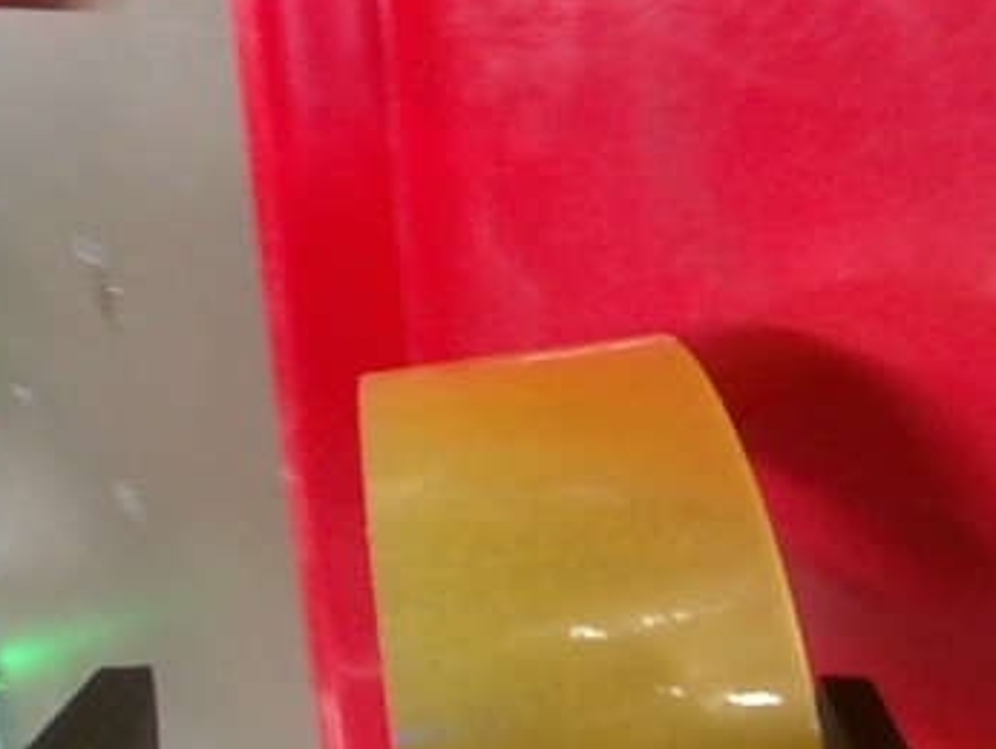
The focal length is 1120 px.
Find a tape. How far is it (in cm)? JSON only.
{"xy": [603, 715], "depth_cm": 12.9}
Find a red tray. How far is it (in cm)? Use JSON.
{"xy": [936, 10], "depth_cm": 15.4}
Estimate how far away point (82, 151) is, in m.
0.50
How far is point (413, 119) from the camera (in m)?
0.27
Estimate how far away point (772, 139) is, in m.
0.18
